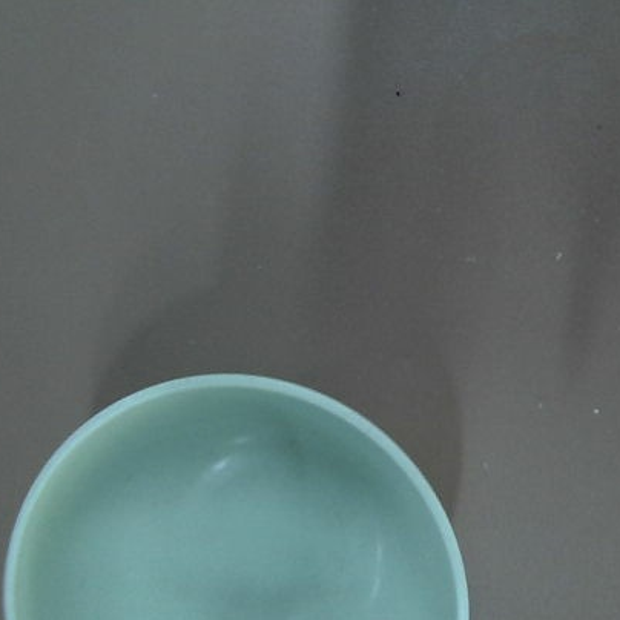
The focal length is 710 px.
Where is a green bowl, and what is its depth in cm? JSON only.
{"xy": [227, 545], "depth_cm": 25.6}
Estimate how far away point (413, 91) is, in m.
0.242
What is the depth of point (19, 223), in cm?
25.6
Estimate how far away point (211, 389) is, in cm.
20.1
